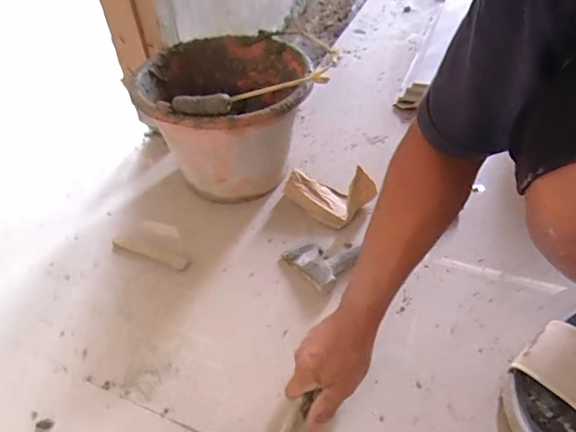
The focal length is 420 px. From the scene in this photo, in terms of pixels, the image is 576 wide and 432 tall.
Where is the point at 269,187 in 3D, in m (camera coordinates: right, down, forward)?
(-0.032, -0.048, 0.709)

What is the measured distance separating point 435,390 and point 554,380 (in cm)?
11.5

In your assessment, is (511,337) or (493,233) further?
(493,233)

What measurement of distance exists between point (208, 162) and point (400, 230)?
344 millimetres

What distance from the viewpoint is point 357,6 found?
135.3 centimetres

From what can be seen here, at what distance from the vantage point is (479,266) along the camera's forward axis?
1.938 ft

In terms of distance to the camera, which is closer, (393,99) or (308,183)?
(308,183)

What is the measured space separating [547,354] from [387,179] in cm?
26.1

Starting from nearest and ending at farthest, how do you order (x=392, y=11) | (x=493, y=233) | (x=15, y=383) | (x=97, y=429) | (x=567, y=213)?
(x=567, y=213)
(x=97, y=429)
(x=15, y=383)
(x=493, y=233)
(x=392, y=11)

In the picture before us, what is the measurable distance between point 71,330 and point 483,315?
1.777 ft

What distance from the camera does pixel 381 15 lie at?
126.3cm

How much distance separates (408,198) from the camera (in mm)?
394

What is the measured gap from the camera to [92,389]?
0.49 meters

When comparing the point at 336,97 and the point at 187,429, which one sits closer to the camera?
the point at 187,429

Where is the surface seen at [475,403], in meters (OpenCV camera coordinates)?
(0.203, 0.204, 0.462)

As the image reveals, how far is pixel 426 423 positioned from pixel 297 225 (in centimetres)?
32.1

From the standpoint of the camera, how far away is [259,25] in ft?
3.46

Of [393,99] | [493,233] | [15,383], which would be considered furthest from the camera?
[393,99]

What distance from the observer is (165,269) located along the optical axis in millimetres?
608

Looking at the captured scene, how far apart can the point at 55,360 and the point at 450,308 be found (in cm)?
51.3

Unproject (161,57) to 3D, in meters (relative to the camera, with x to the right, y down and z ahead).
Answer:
(-0.216, -0.270, 0.697)

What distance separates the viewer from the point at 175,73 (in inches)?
28.55

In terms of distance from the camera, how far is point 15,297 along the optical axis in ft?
1.94
